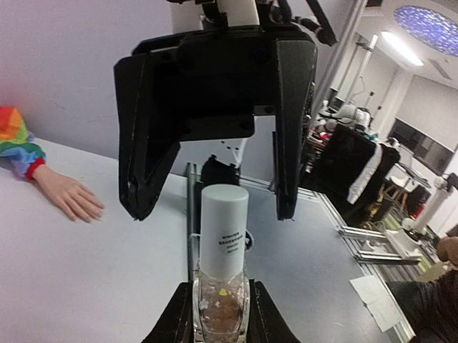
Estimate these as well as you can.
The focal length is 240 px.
The white cap near [225, 201] vs the red cuff near [40, 161], which is nearer the lens?
the white cap
